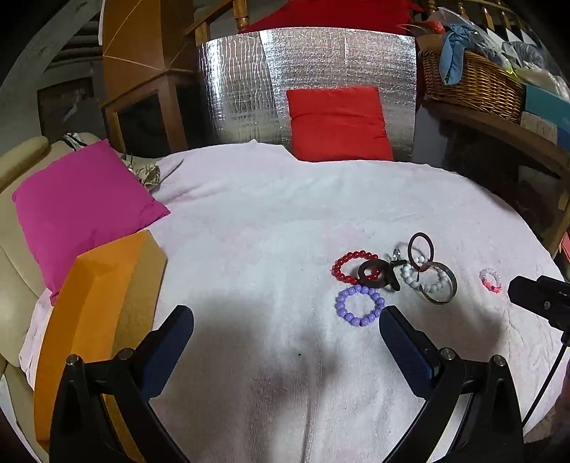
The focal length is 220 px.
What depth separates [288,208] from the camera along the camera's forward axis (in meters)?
0.38

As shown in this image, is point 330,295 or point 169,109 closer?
point 330,295

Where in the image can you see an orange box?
[96, 313]

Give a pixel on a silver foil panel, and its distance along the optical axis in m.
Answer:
[242, 89], 0.706 m

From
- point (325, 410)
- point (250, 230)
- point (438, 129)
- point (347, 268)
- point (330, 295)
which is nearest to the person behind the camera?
point (325, 410)

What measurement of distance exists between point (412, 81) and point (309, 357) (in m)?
0.97

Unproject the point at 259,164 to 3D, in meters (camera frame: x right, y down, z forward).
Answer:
(-0.061, -0.190, 0.497)

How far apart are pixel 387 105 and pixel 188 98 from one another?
82.6 centimetres

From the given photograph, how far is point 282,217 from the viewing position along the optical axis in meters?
0.36

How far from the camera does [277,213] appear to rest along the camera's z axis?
0.37 meters

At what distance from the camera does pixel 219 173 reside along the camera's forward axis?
464 millimetres

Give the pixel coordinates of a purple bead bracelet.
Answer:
(360, 305)

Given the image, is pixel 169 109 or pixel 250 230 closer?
pixel 250 230

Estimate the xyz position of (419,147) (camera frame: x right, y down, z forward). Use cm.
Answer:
(58.4, -41.9, 75.3)

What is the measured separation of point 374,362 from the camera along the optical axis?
0.17 metres

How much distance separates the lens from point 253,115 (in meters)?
0.77

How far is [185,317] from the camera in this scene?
0.10 metres

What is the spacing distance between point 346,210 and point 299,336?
0.853ft

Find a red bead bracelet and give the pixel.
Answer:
[353, 266]

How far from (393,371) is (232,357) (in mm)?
149

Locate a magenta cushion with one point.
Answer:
(86, 207)

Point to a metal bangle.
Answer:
(438, 283)

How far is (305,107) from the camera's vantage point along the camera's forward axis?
1.796 feet
